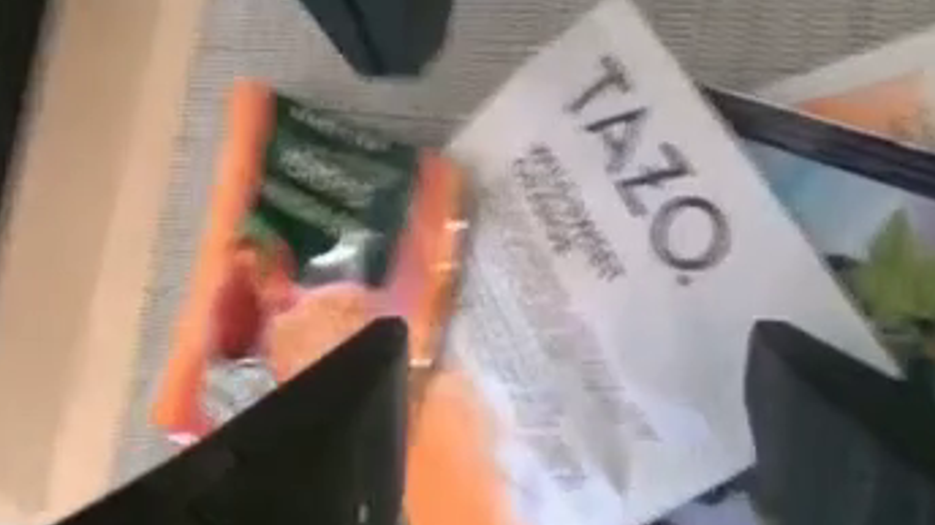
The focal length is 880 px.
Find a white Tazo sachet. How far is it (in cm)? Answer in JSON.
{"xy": [574, 295], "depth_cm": 12.7}
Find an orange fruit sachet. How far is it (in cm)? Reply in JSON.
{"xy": [305, 267], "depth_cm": 15.2}
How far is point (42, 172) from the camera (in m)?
0.221
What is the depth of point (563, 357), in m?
0.126
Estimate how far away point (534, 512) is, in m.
0.125
